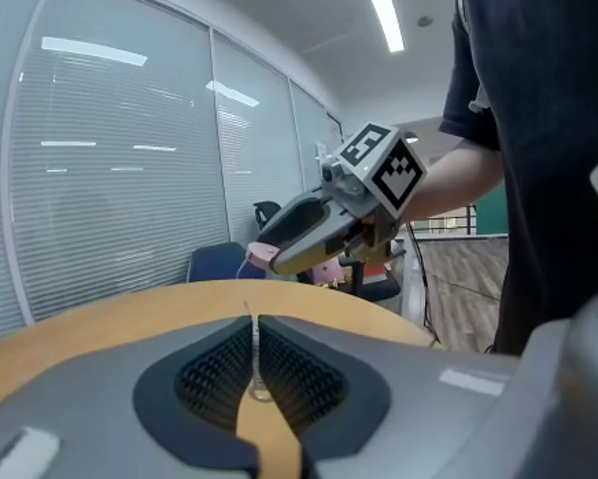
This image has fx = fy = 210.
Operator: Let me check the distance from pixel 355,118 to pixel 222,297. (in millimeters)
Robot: about 4037 millimeters
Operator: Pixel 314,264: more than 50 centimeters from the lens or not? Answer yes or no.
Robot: no
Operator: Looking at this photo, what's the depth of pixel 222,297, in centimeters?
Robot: about 60.2 centimeters
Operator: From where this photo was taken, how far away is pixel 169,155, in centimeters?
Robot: about 86.5 centimeters
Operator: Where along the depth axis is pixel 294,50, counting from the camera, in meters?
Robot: about 2.044 meters
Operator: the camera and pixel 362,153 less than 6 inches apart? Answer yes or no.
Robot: no
